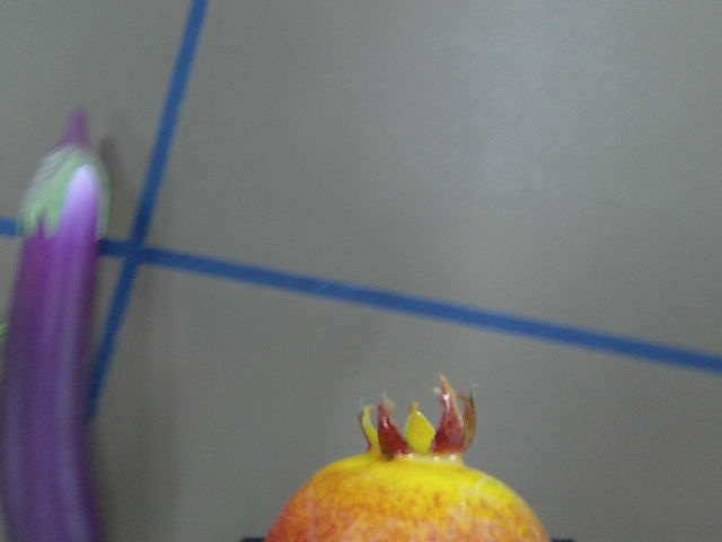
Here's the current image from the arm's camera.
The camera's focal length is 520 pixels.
(1) Please report the distance between the lens and the surface at x=70, y=102. No need to be exact.
Solution: 12 in.
(2) Judging from the image, how far is the surface at x=398, y=148 from the surface at x=134, y=517? No need to be exact.
Solution: 10 in.
(3) I need to know: is the surface at x=419, y=322 over 22 in from the camera? Answer yes or no.
Solution: No.
